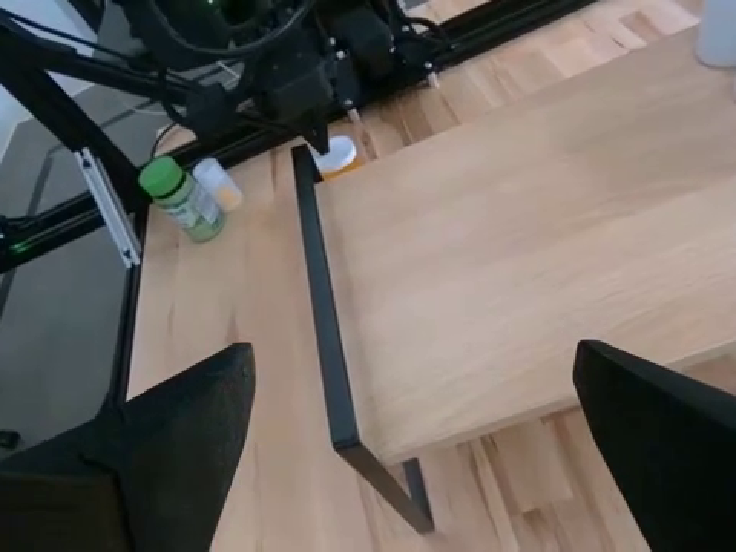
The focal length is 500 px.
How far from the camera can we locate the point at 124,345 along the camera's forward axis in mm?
536

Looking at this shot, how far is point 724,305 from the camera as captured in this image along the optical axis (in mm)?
204

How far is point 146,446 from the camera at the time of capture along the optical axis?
0.064 metres

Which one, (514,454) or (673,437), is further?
(514,454)

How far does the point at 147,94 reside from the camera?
577 millimetres

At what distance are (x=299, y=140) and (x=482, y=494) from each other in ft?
1.553

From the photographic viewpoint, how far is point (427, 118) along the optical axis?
0.578 m

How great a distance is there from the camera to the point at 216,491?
86mm

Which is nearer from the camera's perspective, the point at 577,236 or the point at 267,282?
the point at 577,236

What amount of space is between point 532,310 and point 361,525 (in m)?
0.210

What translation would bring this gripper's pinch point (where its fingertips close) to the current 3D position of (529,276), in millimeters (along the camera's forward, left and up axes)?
(135, -68, 18)

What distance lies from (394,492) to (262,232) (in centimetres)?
37.8

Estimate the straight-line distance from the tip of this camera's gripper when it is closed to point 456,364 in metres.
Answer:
0.128

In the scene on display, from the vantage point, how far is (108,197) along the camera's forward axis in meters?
0.621

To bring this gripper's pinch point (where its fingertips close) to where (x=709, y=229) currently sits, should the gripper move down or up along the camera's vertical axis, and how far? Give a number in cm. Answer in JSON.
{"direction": "up", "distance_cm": 4.0}

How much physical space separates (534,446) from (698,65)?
0.256m

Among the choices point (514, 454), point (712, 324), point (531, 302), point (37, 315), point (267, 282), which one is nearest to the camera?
point (712, 324)

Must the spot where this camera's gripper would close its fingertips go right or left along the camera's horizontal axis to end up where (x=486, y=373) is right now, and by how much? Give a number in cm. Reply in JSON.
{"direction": "right", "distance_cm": 4.2}

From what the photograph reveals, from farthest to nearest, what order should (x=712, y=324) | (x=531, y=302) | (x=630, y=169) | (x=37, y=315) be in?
(x=37, y=315) > (x=630, y=169) > (x=531, y=302) > (x=712, y=324)

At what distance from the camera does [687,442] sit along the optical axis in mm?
72

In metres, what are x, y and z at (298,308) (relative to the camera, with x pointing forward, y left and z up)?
(0.480, 0.067, -0.032)

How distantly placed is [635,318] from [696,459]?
0.524 feet

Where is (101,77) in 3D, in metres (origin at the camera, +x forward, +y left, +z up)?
(0.554, 0.296, 0.221)

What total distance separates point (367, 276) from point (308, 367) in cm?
18.3

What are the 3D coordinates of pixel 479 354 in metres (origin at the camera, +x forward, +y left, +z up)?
(0.230, -0.052, -0.037)

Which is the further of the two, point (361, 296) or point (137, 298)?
point (137, 298)

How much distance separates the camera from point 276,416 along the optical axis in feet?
1.378
